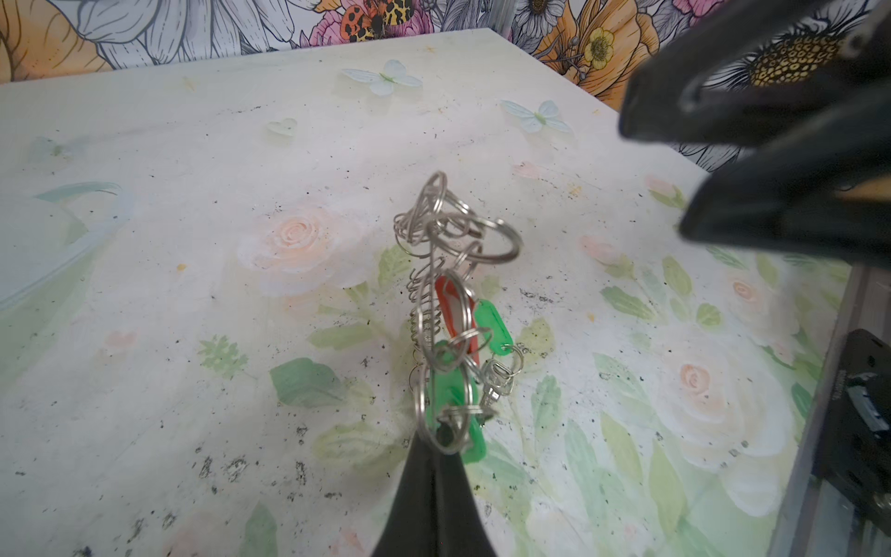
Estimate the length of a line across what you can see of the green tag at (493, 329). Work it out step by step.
Physical span ~ 4.7 cm
Edge pixels: (478, 302), (507, 354)
Span in pixels = sqrt((507 - 478)**2 + (354 - 302)**2) = 60 px
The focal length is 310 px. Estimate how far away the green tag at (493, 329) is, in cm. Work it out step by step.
Distance from the camera = focal length * physical span / span in pixels = 310 * 4.7 / 60 = 24.3 cm
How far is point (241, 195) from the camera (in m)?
0.30
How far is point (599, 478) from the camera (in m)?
0.21
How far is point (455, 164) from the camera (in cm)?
38.2
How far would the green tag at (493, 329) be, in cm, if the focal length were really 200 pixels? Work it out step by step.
Distance from the camera = focal length * physical span / span in pixels = 200 * 4.7 / 60 = 15.7 cm
